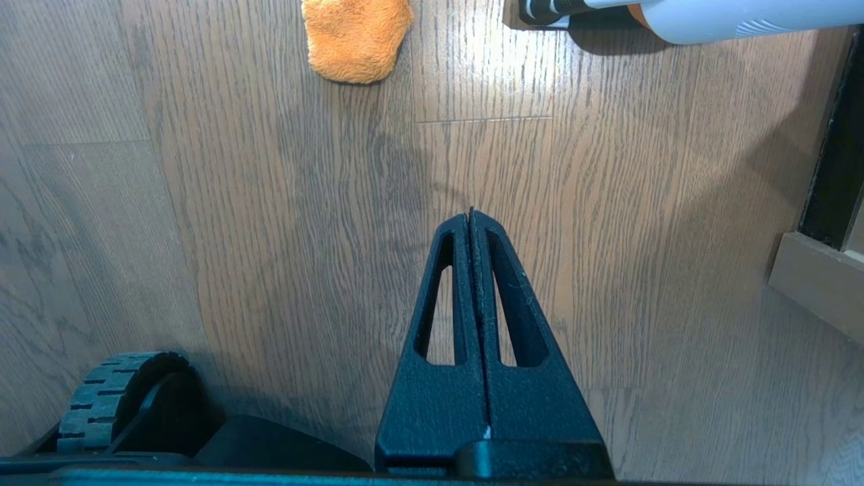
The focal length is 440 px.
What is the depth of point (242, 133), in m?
0.41
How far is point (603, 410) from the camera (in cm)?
52.5
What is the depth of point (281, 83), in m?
0.40
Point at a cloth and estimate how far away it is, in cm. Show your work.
Pixel: (356, 36)
Endpoints: (307, 42), (401, 42)
Size in pixels = 401 - 307 = 94 px
Actual size ≈ 8.1 cm
Distance from the camera = focal length × actual size / size in pixels = 440 × 8.1 / 94 = 37.9 cm
